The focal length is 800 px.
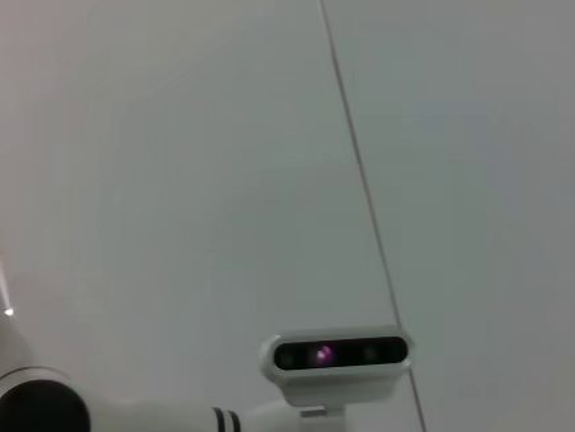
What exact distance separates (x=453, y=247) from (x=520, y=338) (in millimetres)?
121

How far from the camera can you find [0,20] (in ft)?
2.926

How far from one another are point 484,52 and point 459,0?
64 millimetres

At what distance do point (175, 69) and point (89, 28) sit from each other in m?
0.102

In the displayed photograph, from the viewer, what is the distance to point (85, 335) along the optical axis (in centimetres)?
84.8

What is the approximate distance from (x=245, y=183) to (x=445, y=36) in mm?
275

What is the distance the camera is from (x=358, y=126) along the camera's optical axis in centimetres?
88.0

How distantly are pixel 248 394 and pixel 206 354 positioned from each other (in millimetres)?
61

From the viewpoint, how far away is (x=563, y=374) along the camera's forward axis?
0.841 meters

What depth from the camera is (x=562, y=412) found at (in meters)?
0.834

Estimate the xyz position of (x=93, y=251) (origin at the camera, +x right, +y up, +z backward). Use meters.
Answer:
(-0.204, -0.037, -0.859)

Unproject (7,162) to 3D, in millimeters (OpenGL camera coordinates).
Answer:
(-294, 56, -870)

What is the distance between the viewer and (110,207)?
2.840 ft

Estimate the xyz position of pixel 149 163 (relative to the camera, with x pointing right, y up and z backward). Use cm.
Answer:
(-14.8, 5.6, -87.3)

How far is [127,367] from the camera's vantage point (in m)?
0.844

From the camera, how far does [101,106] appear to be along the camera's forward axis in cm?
88.0

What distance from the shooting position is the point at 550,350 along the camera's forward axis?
2.774ft

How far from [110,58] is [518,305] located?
51.4 cm
